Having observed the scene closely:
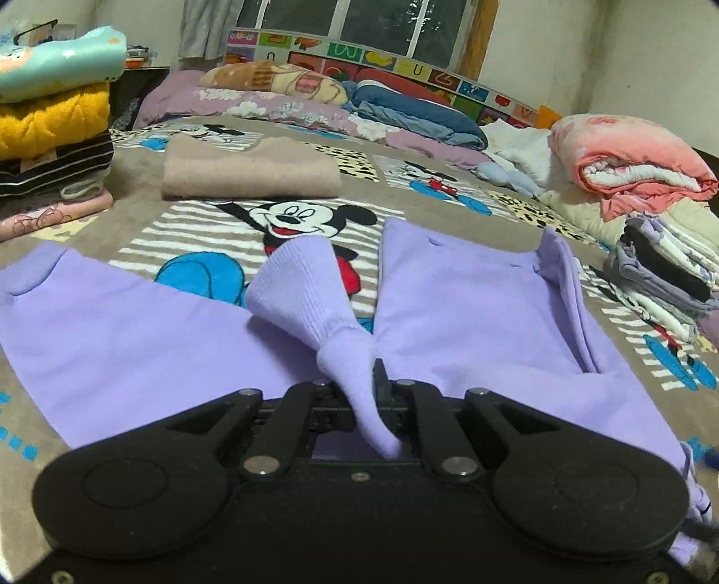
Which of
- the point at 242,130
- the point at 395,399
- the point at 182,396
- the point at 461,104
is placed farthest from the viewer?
the point at 461,104

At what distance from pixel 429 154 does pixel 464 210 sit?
0.653m

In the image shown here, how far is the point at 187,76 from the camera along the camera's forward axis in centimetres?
111.3

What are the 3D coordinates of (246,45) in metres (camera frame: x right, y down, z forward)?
(-0.559, -1.181, 1.237)

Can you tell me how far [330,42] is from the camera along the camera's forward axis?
1.281 meters

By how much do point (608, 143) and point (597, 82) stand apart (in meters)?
1.166

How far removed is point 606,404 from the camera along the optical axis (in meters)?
0.192

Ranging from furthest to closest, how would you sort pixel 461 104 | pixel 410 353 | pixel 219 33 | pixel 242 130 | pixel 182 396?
pixel 461 104, pixel 219 33, pixel 242 130, pixel 410 353, pixel 182 396

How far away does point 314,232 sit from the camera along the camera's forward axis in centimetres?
35.6

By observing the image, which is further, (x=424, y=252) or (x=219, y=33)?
(x=219, y=33)

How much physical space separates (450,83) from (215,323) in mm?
1718

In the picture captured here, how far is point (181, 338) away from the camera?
17.1 centimetres

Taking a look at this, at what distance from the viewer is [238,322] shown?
19.1 centimetres

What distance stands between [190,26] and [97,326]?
1.668m

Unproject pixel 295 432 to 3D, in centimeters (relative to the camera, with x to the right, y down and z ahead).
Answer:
(-1.6, 3.4, 7.4)

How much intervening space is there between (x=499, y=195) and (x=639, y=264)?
1.574ft

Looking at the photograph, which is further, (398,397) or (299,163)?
(299,163)

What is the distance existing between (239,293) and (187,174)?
212 millimetres

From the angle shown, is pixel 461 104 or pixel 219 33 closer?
pixel 219 33

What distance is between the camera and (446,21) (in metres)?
1.298

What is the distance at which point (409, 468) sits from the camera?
0.060m

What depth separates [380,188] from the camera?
1.915ft

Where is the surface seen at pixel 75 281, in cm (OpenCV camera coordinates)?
(-19.9, -0.5, 17.0)
